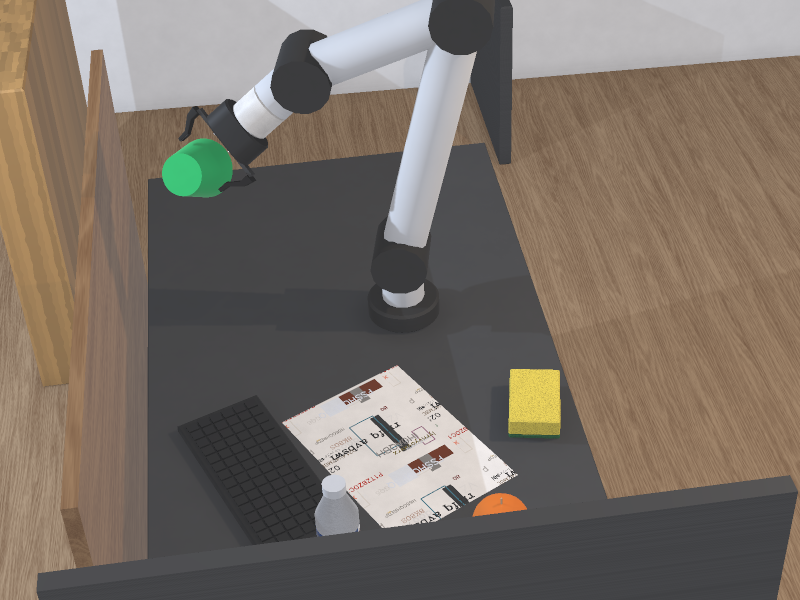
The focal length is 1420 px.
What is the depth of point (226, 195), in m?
2.581
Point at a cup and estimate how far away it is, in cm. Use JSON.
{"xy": [198, 169], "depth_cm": 210.8}
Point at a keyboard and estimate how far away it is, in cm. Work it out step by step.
Location: (256, 471)
Opposite edges: (222, 497), (296, 449)
Span in pixels = sqrt((296 - 222)^2 + (497 - 449)^2) = 88 px
True span: about 13.0 cm
Distance from the camera = focal length * true span / span in pixels = 1420 * 13.0 / 88 = 209.8 cm
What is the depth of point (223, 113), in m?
2.100
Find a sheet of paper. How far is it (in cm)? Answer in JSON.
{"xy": [399, 450], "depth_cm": 205.3}
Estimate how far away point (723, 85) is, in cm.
413.0
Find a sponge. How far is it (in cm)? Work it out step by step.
Location: (534, 403)
Opposite edges: (509, 404), (559, 404)
Span in pixels = 559 - 509 = 50 px
True span: about 7.3 cm
Distance from the camera = focal length * true span / span in pixels = 1420 * 7.3 / 50 = 207.3 cm
